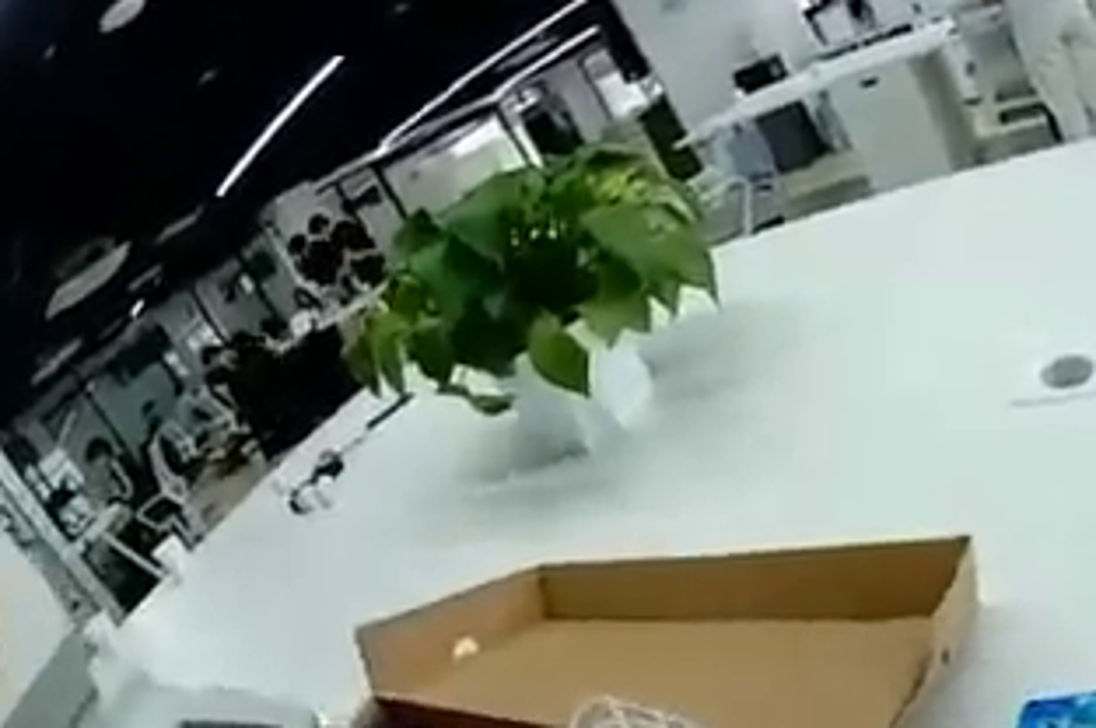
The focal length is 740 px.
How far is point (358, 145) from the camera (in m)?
5.686
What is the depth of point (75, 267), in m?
4.313
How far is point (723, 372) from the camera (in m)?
0.750
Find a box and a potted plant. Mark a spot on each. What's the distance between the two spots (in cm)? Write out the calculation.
Box: pixel (800, 652), depth ≈ 34.1 cm
Potted plant: pixel (519, 299), depth ≈ 63.6 cm
Gap in the image plane ≈ 29.3 cm
Depth gap = 63.6 - 34.1 = 29.5 cm
Total distance = √(gap in the image plane² + depth gap²) = √(29.3² + 29.5²) = 41.6 cm
